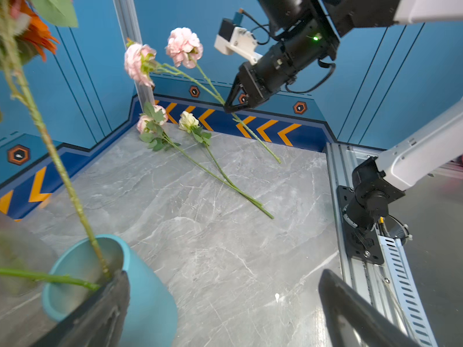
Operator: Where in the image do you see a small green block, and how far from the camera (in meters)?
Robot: No small green block visible.
Operator: Hey, how wide's the pink flower @ (184,46) (meters)? Just the number.
Robot: 0.074
